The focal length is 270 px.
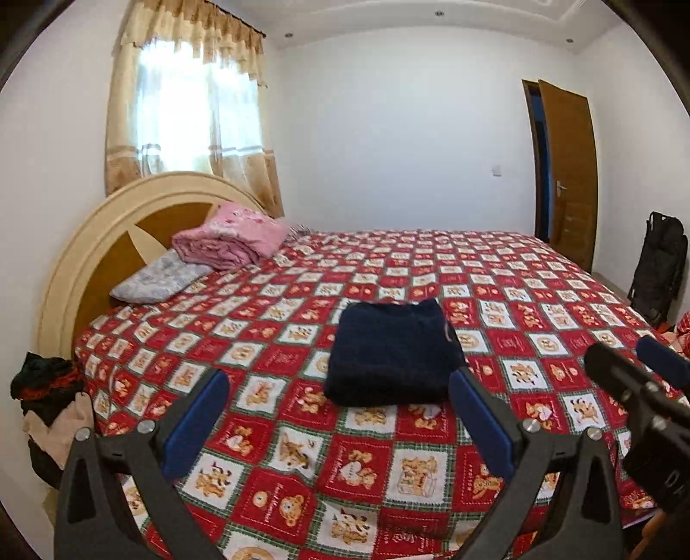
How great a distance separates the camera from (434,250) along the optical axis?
1125 mm

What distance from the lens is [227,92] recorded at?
4.395 feet

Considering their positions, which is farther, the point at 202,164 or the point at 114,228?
the point at 202,164

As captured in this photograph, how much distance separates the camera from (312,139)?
215.9 centimetres

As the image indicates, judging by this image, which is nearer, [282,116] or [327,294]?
[327,294]

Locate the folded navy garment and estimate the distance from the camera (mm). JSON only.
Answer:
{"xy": [391, 353], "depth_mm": 404}

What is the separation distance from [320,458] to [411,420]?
0.138 m

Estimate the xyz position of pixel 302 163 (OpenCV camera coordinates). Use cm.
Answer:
(-32.5, -121.6, 224.3)

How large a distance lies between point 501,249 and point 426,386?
3.243 ft

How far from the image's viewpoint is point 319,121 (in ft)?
6.847

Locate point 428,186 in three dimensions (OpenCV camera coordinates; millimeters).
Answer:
(821, -973, 2158)

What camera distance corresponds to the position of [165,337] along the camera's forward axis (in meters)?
0.599

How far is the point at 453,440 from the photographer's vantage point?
0.291m

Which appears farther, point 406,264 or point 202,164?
point 202,164

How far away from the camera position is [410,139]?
2.028m

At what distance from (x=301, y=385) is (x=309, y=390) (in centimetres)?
2.0

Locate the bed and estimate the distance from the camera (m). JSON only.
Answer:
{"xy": [539, 310], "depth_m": 0.541}

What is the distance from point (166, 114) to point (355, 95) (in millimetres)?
1711

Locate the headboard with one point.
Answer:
[86, 240]

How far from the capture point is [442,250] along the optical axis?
1.125m
